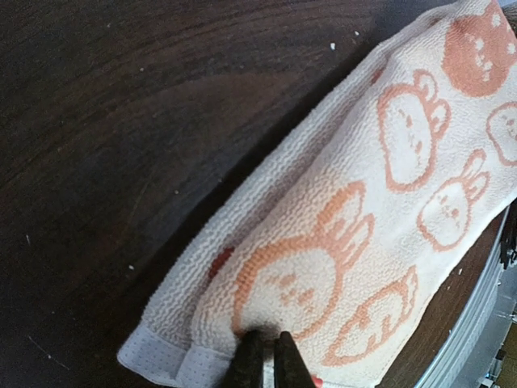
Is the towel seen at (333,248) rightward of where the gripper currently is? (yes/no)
yes
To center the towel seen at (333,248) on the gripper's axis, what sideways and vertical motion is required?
0.022 m to the right, 0.035 m up
